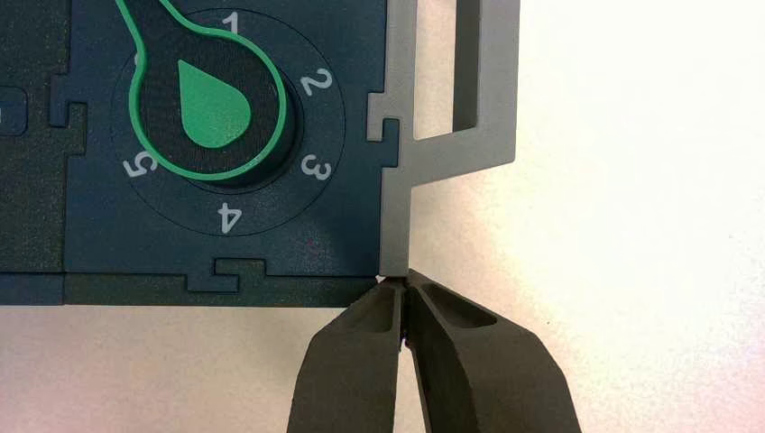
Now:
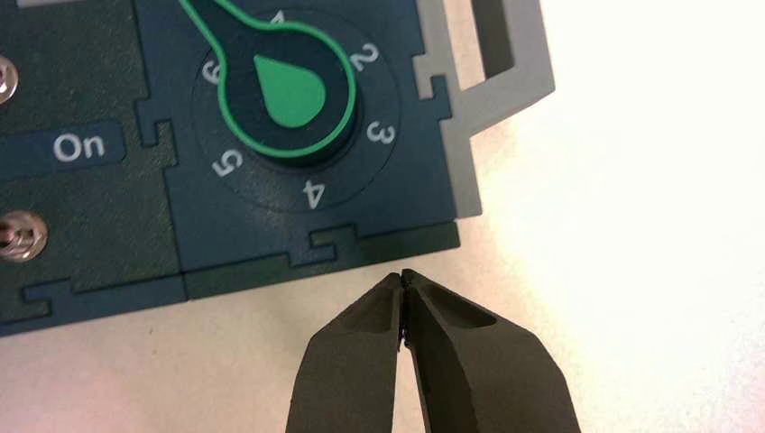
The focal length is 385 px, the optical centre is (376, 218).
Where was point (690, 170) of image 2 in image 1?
[704, 84]
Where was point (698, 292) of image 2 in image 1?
[709, 208]
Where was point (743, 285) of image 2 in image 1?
[753, 201]
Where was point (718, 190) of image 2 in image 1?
[731, 105]
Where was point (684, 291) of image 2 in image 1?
[695, 207]
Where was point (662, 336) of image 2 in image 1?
[672, 252]
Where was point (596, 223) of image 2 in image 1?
[609, 135]
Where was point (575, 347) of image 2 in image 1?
[586, 262]
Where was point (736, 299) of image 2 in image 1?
[746, 215]
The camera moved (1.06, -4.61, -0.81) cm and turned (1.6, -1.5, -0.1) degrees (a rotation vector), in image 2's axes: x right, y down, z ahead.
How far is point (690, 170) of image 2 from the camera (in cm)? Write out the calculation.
Same point in image 1: (704, 84)
Lens distortion: small
With the camera's turn undone = (704, 84) rotated by (-1.6, 1.5, 0.1) degrees = (719, 94)
Parallax in y = 94 - 170 = -76 px
Pixels from centre = 94 - 218 = -124 px
Depth = (focal length * move down - pixels from centre * move ahead) / parallax = (385 * (-4.61) - (-124) * (-0.81)) / (-76) = (-1774.85 - 100.44) / (-76) = -1875.29 / (-76) = 24.7 cm
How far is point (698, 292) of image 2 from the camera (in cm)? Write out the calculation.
Same point in image 1: (709, 208)
Lens distortion: small
With the camera's turn undone = (709, 208) rotated by (-1.6, 1.5, 0.1) degrees = (727, 219)
Parallax in y = 219 - 292 = -73 px
Pixels from centre = 219 - 218 = 1 px
Depth = (focal length * move down - pixels from centre * move ahead) / parallax = (385 * (-4.61) - 1 * (-0.81)) / (-73) = (-1774.85 - (-0.81)) / (-73) = -1774.04 / (-73) = 24.3 cm
